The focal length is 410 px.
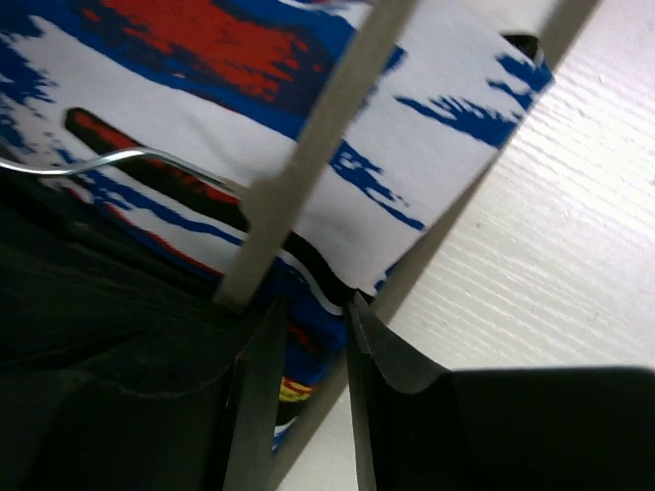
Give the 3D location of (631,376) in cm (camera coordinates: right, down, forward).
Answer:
(2.5, 1.1, 3.3)

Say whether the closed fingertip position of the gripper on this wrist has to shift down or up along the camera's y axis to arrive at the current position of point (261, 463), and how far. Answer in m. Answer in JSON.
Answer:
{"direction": "down", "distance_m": 0.032}

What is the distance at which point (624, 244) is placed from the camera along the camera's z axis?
148mm

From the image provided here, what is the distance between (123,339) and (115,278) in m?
0.02

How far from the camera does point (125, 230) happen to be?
0.14 meters

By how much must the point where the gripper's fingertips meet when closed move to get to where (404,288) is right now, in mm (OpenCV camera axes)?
(35, -3, 14)

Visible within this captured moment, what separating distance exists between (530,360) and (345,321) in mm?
81

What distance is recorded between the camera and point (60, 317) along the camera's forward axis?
10.6 cm

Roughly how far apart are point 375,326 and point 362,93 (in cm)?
6.8

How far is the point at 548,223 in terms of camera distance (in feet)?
0.50

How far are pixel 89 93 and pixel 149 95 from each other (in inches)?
0.94

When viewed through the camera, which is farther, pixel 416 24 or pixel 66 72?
pixel 66 72

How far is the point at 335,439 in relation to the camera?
18.7cm

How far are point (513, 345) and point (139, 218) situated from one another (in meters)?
0.15

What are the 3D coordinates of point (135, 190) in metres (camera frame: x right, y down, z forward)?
(-0.067, -0.020, 0.139)

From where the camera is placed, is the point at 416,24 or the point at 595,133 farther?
the point at 595,133

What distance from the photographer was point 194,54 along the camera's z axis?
5.14 inches

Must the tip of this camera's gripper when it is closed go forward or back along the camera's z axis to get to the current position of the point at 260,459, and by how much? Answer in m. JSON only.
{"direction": "back", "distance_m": 0.055}

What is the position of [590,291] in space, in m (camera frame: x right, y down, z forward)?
(0.099, 0.016, 0.153)

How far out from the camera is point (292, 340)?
6.01 inches

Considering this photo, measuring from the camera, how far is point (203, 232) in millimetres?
140

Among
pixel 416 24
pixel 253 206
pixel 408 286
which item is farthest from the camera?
pixel 408 286

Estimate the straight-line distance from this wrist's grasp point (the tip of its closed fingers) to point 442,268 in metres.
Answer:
0.05

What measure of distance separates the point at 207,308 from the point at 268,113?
0.215 ft

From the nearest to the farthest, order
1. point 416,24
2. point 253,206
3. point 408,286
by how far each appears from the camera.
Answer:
point 416,24
point 253,206
point 408,286

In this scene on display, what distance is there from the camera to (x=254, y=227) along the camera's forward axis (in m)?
0.14
